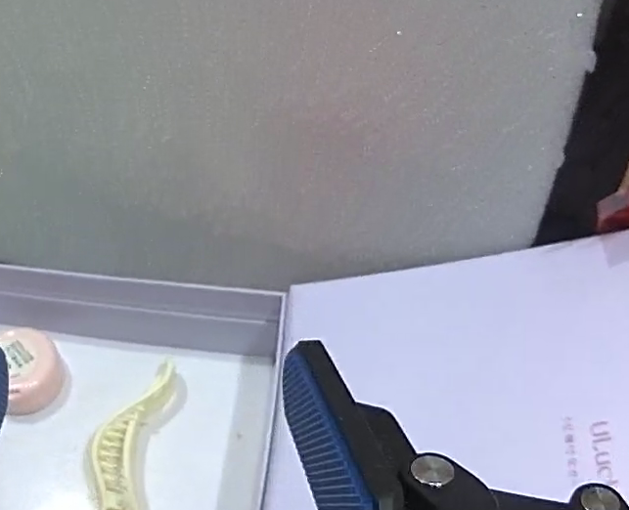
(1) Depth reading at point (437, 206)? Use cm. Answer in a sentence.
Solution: The depth is 27.4 cm.
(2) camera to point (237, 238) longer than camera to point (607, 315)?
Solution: Yes.
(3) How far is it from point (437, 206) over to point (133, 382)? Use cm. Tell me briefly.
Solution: Around 18.6 cm, point to point.
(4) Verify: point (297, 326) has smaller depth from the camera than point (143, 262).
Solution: Yes.
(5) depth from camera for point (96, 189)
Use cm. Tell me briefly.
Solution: Roughly 31.4 cm.
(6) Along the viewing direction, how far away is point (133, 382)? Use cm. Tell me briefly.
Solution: Approximately 31.8 cm.
